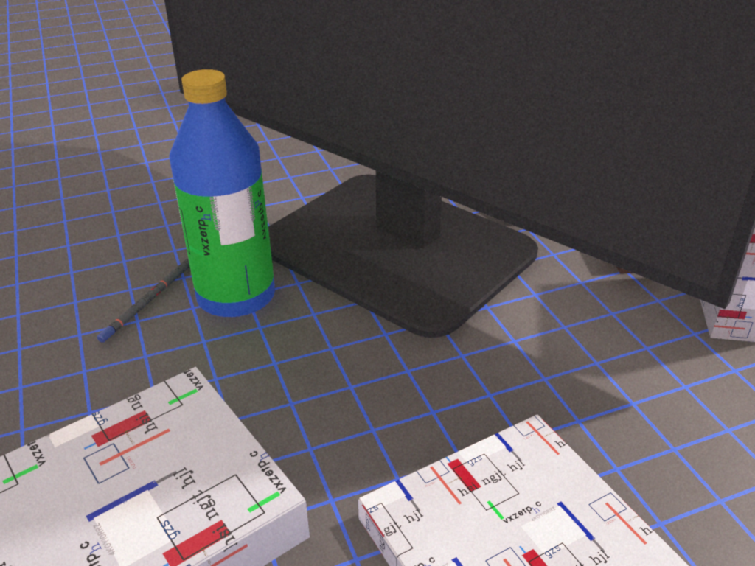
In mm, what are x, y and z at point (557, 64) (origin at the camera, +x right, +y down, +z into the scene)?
(119, -144, 517)

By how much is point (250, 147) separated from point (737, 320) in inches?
15.51

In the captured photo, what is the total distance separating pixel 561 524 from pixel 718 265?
198 mm

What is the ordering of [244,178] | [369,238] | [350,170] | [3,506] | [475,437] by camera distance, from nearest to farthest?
1. [3,506]
2. [475,437]
3. [244,178]
4. [369,238]
5. [350,170]

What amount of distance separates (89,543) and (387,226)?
38.6cm

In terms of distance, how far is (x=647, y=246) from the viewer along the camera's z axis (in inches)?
21.19

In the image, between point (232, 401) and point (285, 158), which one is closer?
point (232, 401)

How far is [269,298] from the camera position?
657 mm

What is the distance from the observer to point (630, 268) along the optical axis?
556 millimetres

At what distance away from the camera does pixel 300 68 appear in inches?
26.73

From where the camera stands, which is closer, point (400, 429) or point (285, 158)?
point (400, 429)

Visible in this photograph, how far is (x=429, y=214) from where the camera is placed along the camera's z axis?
68.7 centimetres

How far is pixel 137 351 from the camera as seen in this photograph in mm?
611

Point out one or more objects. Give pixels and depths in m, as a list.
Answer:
- pen (143, 301): 0.651 m

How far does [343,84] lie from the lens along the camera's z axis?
0.654 m

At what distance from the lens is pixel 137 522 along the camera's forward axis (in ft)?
1.452

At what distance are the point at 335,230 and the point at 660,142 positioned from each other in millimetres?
321

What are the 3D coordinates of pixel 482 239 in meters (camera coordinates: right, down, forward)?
(0.096, -0.040, 0.713)
